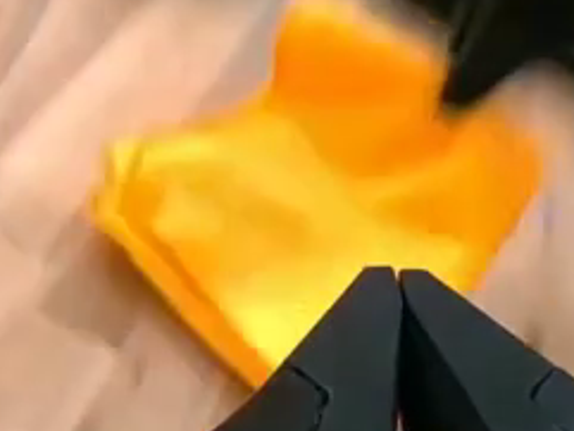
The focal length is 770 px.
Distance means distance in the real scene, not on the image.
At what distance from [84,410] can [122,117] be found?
157 millimetres

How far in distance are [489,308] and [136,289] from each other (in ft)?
0.606

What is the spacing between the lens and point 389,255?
0.380 meters

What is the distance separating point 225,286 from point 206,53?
17.1 centimetres

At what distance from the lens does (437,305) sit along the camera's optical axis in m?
0.090

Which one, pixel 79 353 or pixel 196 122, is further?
pixel 196 122

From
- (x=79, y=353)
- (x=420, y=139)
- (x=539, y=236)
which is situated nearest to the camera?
(x=79, y=353)

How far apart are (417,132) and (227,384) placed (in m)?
0.159

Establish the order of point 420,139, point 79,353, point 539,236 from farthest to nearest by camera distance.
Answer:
point 539,236, point 420,139, point 79,353

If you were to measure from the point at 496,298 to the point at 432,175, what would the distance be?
0.255ft

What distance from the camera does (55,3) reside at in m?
0.431

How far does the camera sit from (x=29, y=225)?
0.341 meters

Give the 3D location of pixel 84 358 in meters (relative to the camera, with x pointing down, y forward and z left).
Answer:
(0.056, 0.313, 0.079)

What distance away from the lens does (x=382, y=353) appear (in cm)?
7.7

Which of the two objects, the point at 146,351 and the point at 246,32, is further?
the point at 246,32

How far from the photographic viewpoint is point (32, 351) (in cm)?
30.8

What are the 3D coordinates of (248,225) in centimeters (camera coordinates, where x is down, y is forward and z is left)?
(0.4, 35.6, 1.7)

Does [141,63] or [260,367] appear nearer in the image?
[260,367]

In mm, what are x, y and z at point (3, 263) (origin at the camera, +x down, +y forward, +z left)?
(19, 326, 116)

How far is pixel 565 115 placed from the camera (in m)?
0.549

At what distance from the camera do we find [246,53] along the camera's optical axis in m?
0.464

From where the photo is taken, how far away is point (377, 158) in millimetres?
395
